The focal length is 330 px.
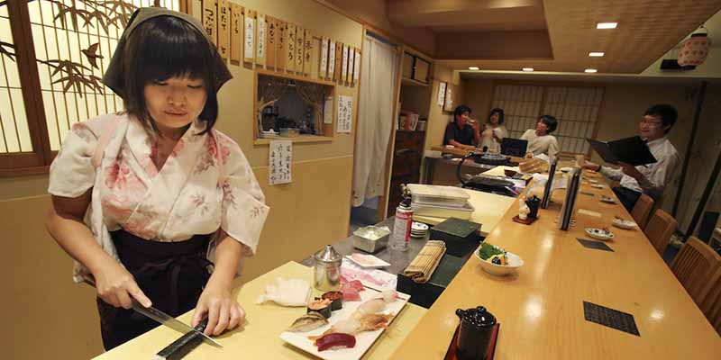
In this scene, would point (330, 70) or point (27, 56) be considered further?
point (330, 70)

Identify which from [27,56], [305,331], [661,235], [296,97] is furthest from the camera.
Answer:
[296,97]

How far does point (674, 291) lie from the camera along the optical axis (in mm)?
1083

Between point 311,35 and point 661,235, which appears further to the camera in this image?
point 311,35

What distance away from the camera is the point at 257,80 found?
235 cm

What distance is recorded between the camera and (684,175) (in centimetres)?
546

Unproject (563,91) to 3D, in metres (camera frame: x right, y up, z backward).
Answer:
(4.16, 1.82, -6.83)

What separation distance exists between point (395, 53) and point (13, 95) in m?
3.37

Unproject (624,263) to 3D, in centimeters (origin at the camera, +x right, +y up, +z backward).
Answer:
(102, -32, -129)

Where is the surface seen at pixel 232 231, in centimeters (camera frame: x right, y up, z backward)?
(-40, -16, -104)

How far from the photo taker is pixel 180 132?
1014mm

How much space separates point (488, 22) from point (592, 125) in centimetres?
471

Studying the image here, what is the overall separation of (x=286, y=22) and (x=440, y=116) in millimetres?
3935

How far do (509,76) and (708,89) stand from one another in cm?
304

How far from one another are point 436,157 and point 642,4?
11.1 ft

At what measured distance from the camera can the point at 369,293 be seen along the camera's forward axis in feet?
3.33

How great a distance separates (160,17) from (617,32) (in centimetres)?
363

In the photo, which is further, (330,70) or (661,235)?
(330,70)

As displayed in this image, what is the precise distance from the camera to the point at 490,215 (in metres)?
2.00

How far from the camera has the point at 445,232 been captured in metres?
1.46

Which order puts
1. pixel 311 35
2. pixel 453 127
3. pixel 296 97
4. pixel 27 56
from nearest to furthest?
pixel 27 56, pixel 311 35, pixel 296 97, pixel 453 127

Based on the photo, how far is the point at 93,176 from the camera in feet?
2.96

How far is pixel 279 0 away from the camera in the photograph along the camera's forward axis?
236 centimetres
